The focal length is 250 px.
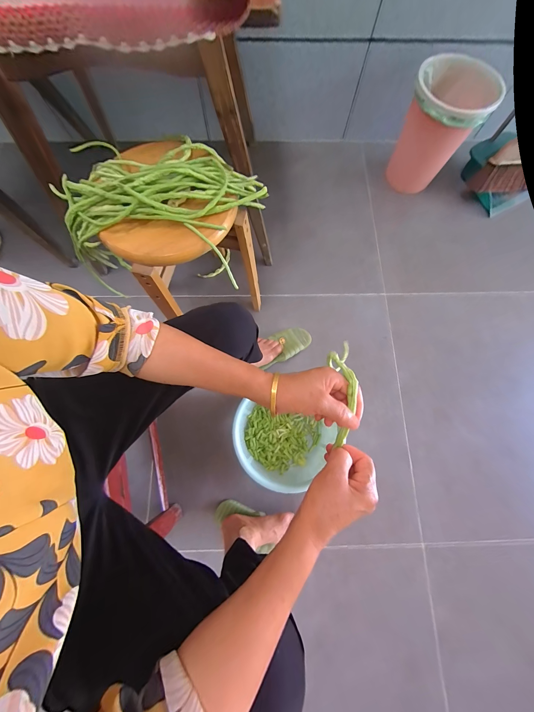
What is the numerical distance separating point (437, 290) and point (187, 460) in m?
1.104

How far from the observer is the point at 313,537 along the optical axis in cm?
26.0

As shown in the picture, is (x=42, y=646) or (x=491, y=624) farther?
(x=491, y=624)

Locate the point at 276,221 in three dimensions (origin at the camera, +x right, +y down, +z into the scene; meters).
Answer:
(0.041, -0.574, 1.050)

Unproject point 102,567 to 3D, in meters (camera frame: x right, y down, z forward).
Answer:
(-0.236, 0.303, 0.353)

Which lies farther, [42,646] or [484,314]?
[484,314]

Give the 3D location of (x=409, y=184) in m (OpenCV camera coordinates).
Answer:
(0.623, -0.749, 1.073)

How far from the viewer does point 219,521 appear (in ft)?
2.325

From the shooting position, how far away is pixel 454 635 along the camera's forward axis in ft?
2.251

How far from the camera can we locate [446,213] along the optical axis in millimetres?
1094

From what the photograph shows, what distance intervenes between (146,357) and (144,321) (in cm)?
4.5

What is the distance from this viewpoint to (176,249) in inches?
17.55

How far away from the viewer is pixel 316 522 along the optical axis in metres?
0.264

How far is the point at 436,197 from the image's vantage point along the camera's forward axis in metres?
1.110

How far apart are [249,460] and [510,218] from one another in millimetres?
1437

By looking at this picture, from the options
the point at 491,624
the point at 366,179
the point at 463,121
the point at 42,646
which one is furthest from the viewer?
the point at 366,179

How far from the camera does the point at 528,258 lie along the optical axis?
3.326 ft

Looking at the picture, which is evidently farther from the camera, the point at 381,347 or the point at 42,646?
the point at 381,347

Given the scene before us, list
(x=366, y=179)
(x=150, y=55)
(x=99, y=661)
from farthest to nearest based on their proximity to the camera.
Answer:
(x=366, y=179) > (x=150, y=55) > (x=99, y=661)

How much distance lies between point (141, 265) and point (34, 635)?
1.561 feet

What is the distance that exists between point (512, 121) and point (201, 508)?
1.825 m

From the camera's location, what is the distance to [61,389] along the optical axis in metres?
0.313

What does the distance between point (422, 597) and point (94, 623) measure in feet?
2.608
